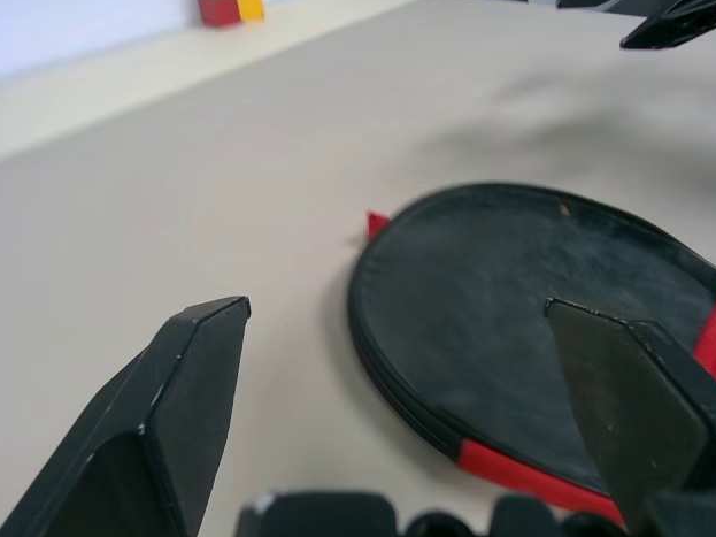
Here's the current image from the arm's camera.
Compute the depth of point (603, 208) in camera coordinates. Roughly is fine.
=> about 258 mm
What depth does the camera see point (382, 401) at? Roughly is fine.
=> about 193 mm
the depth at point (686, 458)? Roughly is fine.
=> about 60 mm
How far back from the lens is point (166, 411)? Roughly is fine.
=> about 62 mm
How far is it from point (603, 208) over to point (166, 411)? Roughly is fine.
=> about 264 mm
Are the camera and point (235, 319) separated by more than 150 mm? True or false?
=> false
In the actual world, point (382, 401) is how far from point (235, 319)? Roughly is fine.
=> about 116 mm
